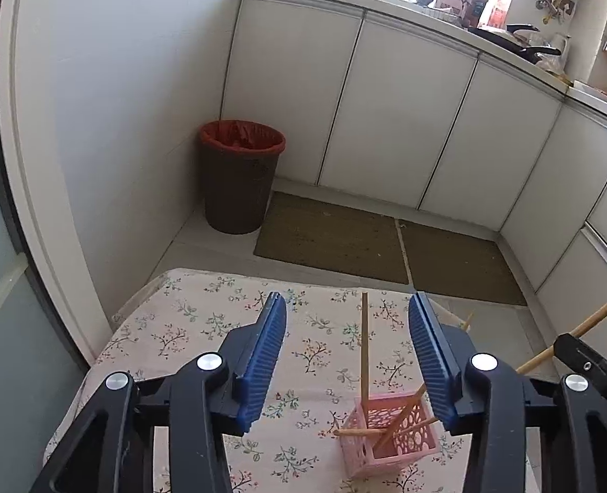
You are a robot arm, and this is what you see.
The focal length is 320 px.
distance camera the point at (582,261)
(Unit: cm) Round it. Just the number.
71

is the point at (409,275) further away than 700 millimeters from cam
yes

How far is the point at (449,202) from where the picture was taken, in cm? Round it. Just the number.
117

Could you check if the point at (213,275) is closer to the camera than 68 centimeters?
yes

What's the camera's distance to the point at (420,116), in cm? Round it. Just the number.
98

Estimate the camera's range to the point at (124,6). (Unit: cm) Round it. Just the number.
36

